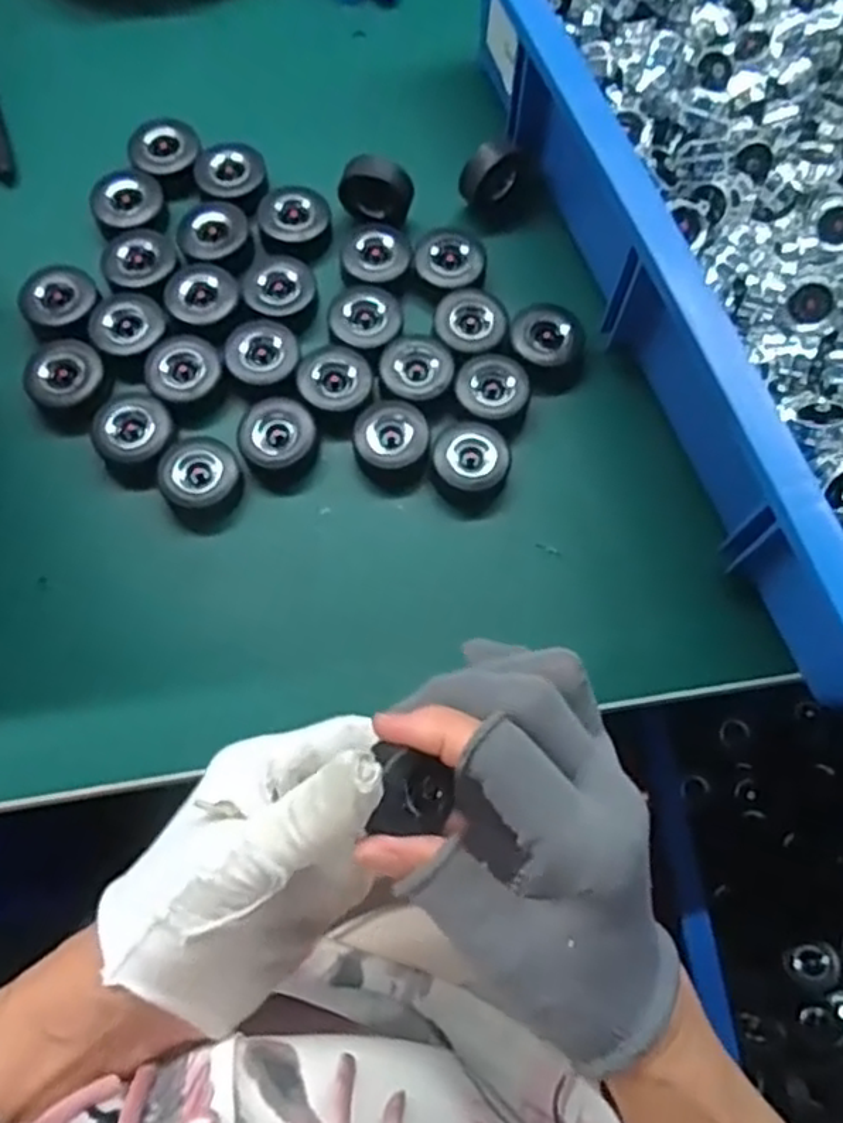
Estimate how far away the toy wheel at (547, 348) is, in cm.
43.3
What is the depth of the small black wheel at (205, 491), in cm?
40.8
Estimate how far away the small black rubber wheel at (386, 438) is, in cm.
41.7
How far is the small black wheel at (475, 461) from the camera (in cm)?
41.6
